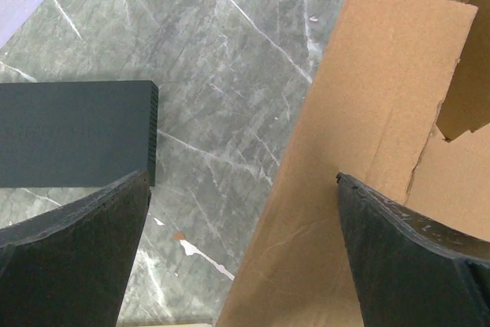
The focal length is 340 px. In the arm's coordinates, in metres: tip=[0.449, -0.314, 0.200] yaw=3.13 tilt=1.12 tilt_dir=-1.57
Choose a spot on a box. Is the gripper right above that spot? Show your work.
Box: pixel (445, 45)
Going straight down, the gripper lands at: (253, 201)
Error right in the picture ≈ 0.094 m
Error up in the picture ≈ 0.064 m
Picture right, in the arm's axes = (cos(yaw), sin(yaw)) = (cos(3.13), sin(3.13)) = (-1.000, 0.012)
Picture up, in the arm's axes = (-sin(yaw), cos(yaw)) = (-0.012, -1.000)
Move = error right · picture right + error up · picture up = 0.094 · (-1.000, 0.012) + 0.064 · (-0.012, -1.000) = (-0.095, -0.063) m
New position = tip + move = (0.449, -0.314) + (-0.095, -0.063) = (0.354, -0.377) m
Distance to move = √((-0.095)² + (-0.063)²) = 0.114 m
Lined up (within 0.02 m)? 0.114 ≥ 0.02, so no
